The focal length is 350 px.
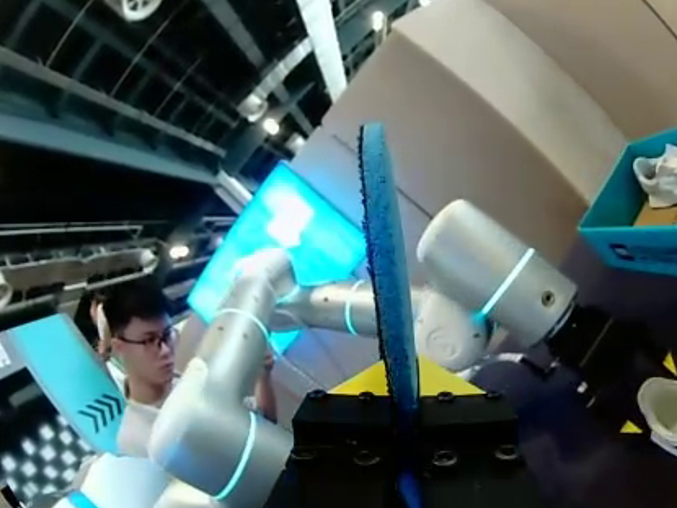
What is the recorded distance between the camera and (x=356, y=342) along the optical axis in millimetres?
2227

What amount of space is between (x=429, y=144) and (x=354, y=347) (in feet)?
4.466

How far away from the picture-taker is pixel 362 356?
2235 millimetres

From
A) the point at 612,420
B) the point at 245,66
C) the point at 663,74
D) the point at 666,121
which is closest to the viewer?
the point at 612,420

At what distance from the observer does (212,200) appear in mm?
7401

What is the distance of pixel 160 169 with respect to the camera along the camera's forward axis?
572.7 cm

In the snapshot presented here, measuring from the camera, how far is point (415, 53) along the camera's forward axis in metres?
1.516

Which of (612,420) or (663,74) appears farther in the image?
(663,74)

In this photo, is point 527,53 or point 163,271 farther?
point 163,271

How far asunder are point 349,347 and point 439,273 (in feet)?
6.419

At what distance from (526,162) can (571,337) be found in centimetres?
152.7

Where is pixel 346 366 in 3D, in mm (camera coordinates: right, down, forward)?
(35, 766, 2265)

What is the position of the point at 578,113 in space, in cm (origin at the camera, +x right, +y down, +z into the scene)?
(139.8, -84.1, 155.6)

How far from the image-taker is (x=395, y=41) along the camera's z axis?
153.1 centimetres

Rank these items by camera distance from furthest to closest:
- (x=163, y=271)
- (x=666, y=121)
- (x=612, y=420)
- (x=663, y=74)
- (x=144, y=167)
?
(x=163, y=271), (x=144, y=167), (x=666, y=121), (x=663, y=74), (x=612, y=420)

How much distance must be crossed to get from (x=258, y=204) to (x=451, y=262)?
4.987 ft

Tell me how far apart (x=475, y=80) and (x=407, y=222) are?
2.910 ft

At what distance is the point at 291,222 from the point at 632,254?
1.497m

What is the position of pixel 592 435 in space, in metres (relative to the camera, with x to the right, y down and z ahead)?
(0.399, 0.318, 0.396)

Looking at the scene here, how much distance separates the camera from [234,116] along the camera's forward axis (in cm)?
685.6

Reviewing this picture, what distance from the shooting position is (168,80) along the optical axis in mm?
4914

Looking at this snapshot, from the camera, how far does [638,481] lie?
255 millimetres

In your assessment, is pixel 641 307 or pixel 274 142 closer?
pixel 641 307
